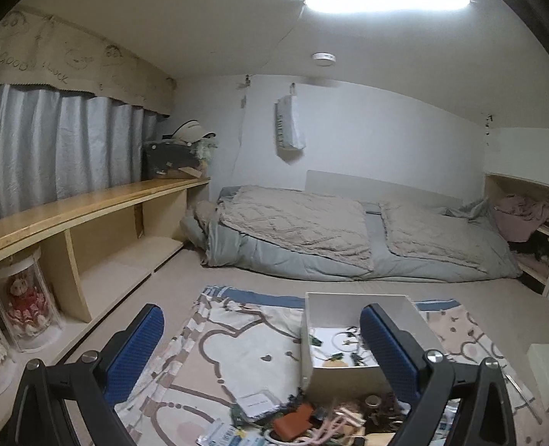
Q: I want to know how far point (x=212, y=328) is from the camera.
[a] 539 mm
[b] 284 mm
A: [a] 539 mm
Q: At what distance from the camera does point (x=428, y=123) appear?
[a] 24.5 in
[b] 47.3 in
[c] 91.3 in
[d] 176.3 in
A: [b] 47.3 in
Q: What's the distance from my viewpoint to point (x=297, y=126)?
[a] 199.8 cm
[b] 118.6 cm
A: [b] 118.6 cm
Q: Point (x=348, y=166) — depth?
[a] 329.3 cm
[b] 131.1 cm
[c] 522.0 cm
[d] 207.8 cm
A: [b] 131.1 cm
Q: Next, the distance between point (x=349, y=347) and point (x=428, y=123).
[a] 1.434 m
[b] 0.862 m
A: [a] 1.434 m
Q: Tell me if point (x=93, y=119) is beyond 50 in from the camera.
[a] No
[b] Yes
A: [a] No
